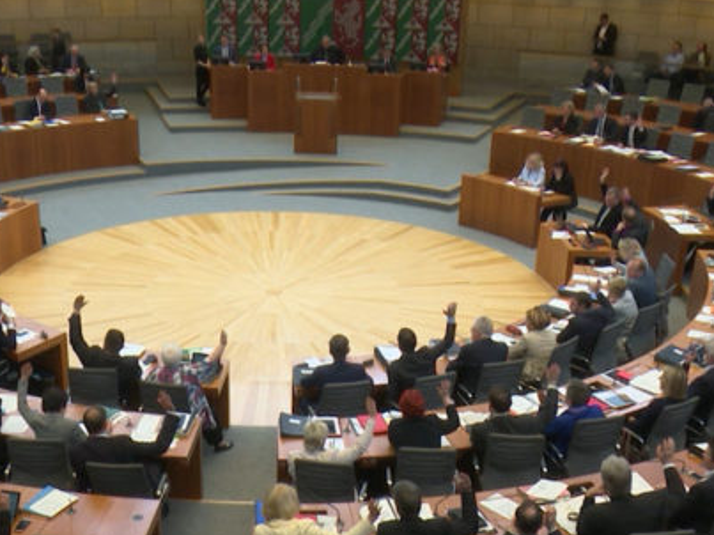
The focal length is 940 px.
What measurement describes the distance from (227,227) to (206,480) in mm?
7710

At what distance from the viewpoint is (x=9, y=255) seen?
44.5 ft

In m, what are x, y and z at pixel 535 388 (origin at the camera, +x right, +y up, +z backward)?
(1.82, -1.25, -9.72)

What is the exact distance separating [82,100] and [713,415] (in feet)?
45.0

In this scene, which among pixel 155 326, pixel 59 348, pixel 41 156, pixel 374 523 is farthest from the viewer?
pixel 41 156

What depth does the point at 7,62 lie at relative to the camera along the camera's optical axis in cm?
2059

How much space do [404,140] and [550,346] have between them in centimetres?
1136

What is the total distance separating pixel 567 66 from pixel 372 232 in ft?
34.9

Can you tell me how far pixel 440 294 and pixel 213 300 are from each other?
3184 millimetres

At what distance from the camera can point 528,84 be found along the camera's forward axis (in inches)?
963

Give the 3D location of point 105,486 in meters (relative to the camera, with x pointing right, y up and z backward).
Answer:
(-1.90, -1.65, -6.95)

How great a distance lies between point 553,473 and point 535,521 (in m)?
2.32

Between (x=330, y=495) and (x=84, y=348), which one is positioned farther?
(x=84, y=348)

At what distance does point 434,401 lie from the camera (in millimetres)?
8997

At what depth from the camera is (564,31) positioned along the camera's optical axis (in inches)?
951

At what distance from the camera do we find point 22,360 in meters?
9.61

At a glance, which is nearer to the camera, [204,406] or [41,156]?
[204,406]

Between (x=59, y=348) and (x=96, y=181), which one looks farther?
(x=96, y=181)

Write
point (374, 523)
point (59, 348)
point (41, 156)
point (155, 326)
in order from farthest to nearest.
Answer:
point (41, 156) → point (155, 326) → point (59, 348) → point (374, 523)

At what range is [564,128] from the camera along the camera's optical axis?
17.9 m

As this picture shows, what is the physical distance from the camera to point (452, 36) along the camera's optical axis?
22.2m

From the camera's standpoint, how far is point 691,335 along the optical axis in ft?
32.9

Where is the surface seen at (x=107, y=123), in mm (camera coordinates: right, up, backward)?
(-4725, 2722, -17754)
